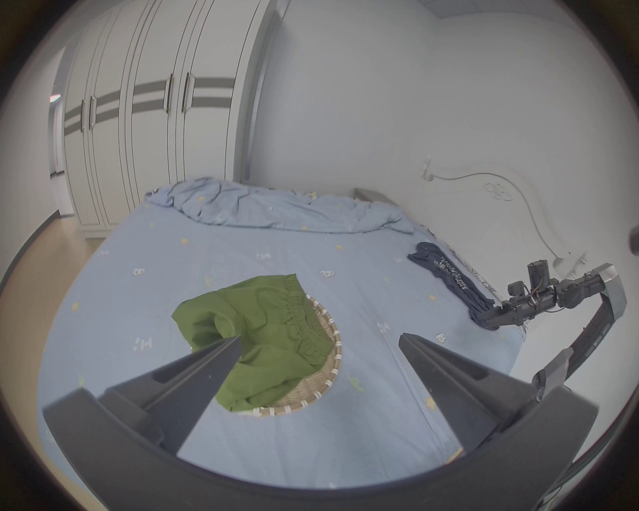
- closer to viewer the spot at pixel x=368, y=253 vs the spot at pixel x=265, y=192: spot at pixel x=368, y=253
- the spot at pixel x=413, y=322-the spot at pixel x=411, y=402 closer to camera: spot at pixel x=411, y=402
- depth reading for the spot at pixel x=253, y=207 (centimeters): 76.1
